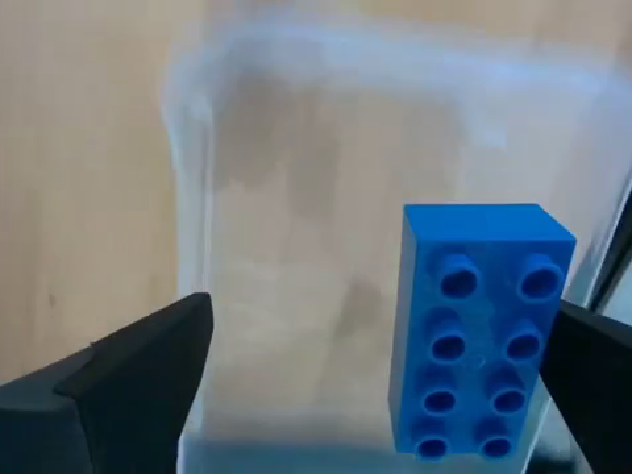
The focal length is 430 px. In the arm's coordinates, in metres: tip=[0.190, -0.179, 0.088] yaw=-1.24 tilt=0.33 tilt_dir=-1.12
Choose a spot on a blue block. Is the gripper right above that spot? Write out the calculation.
Blue block: pixel (485, 258)
Going straight down, the gripper lands at: (360, 315)
Gap right in the image: about 0.012 m
Gap up in the image: about 0.023 m
Image right, in the arm's axes = (cos(yaw), sin(yaw)) = (cos(-1.24), sin(-1.24)) = (0.325, -0.946)
Image up, in the arm's axes = (-sin(yaw), cos(yaw)) = (0.946, 0.325)
Move = gap right * image right + gap up * image up = 0.012 * (0.325, -0.946) + 0.023 * (0.946, 0.325) = (0.026, -0.004) m
Target = tip + move = (0.190, -0.179) + (0.026, -0.004) = (0.216, -0.183) m
Distance to move = sqrt(0.026^2 + (-0.004)^2) = 0.026 m
Lined up (within 0.02 m)? 0.026 >= 0.02, so no
